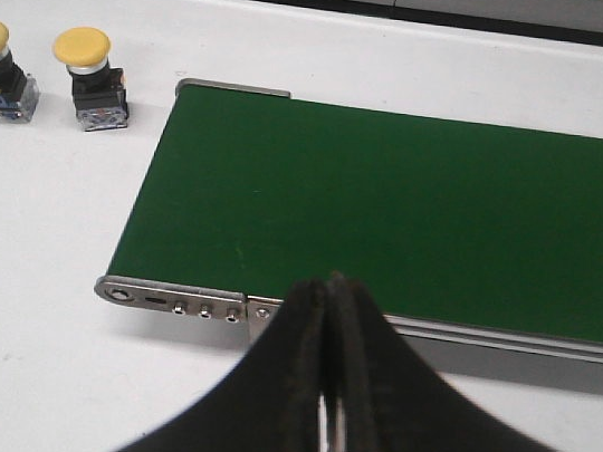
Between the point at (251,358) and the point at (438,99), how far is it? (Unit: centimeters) 43.5 cm
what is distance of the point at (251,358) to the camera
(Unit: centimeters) 8.3 cm
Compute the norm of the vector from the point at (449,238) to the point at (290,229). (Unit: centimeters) 9.4 cm
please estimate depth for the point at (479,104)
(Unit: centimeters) 47.6 cm
